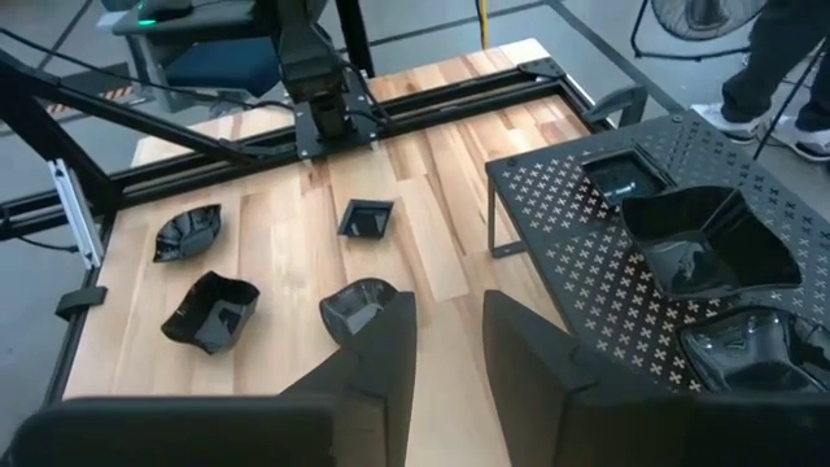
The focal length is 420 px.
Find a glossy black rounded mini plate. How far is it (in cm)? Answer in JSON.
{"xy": [186, 238], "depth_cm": 55.5}
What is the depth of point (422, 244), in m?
0.524
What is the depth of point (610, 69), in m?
2.121
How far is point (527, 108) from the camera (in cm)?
66.6
